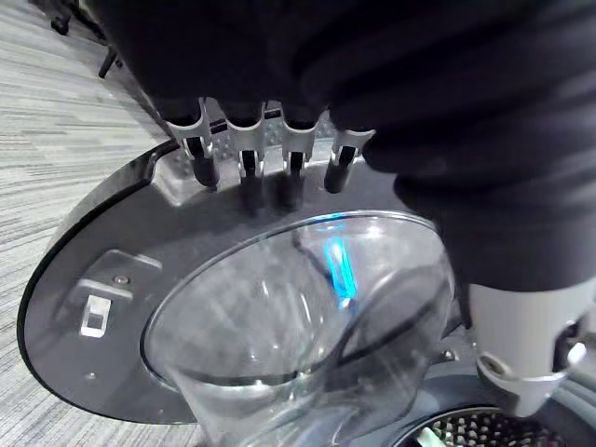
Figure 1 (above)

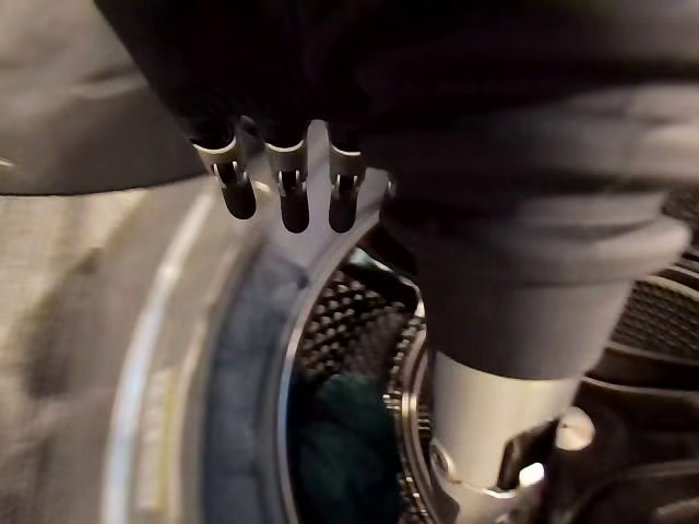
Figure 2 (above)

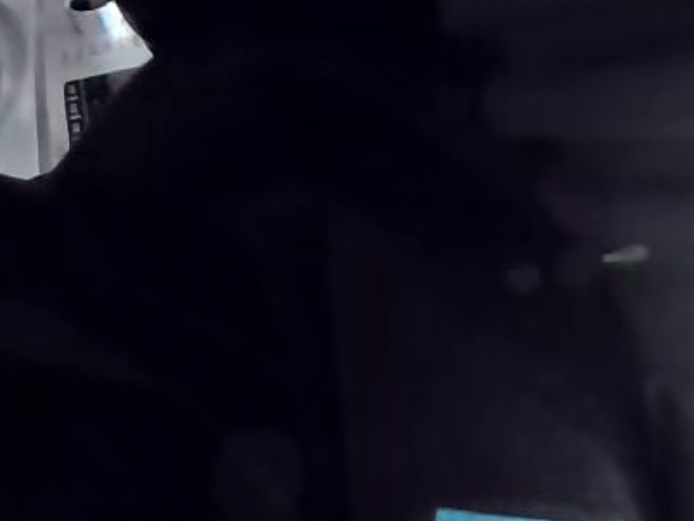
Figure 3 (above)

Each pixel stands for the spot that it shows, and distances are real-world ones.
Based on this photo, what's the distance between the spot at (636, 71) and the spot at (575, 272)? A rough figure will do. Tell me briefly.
~3 cm

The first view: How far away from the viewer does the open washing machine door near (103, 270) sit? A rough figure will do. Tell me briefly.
About 15 cm.

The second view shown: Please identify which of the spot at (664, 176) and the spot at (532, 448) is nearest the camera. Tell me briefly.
The spot at (664, 176), I think.

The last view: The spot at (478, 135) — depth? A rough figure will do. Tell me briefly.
Around 7 cm.

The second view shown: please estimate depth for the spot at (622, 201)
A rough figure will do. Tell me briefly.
Roughly 6 cm.

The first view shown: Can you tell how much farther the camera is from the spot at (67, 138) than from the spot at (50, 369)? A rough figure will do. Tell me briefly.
Something like 63 cm.

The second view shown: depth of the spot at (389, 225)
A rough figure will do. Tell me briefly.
Close to 9 cm.

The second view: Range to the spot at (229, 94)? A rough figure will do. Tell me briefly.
Roughly 8 cm.

